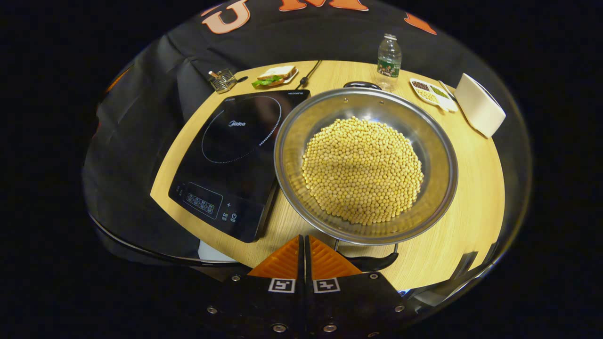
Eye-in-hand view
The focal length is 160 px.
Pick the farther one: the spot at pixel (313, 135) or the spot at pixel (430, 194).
the spot at pixel (313, 135)
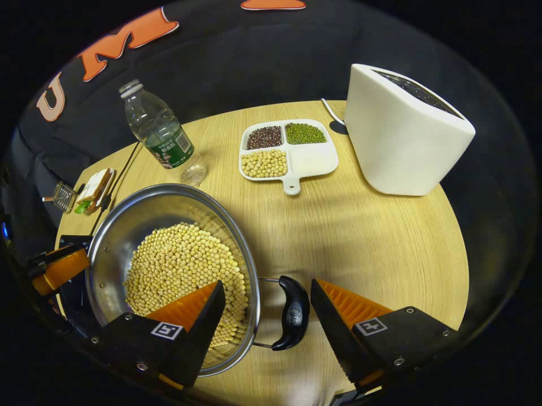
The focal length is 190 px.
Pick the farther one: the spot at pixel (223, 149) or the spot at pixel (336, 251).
the spot at pixel (223, 149)
